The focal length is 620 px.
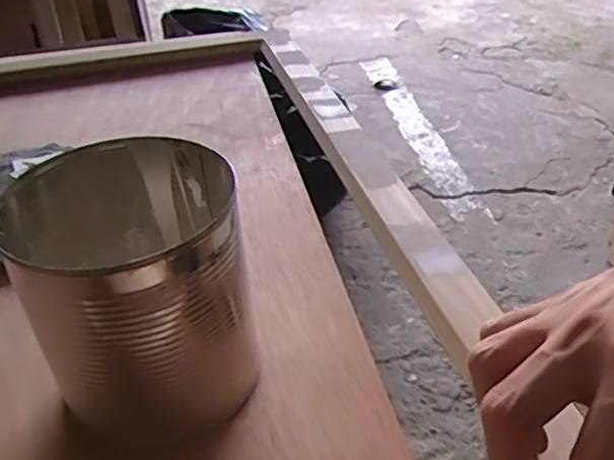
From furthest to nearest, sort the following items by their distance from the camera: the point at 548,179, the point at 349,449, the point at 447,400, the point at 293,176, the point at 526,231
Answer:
the point at 548,179 → the point at 526,231 → the point at 447,400 → the point at 293,176 → the point at 349,449

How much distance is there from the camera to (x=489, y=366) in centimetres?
23.7

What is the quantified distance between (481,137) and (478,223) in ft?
1.710

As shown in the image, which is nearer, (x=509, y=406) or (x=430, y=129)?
(x=509, y=406)

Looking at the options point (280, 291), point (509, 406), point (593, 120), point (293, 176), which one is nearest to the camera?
point (509, 406)

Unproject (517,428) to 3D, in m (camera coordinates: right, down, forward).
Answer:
(0.076, 0.072, 0.221)

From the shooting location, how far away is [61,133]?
553 mm

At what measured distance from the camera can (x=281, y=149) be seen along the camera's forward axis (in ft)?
1.684

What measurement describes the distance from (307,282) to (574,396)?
187 mm

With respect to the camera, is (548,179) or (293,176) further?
(548,179)

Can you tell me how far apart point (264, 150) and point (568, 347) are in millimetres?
334

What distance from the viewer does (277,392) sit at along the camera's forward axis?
1.008 feet

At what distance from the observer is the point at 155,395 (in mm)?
308

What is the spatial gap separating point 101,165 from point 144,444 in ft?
0.437

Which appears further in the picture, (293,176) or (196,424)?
(293,176)

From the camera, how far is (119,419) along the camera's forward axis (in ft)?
0.989

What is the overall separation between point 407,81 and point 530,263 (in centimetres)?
122.0

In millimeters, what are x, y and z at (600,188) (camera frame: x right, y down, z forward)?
(870, -124, 1804)

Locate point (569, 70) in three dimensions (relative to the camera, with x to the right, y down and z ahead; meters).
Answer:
(1.091, -0.661, 2.536)

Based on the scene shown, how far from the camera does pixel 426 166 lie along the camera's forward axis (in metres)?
1.968

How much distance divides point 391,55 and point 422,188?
1.136 meters

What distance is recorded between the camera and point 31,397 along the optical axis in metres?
0.321

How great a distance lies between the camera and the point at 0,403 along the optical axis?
1.059 feet
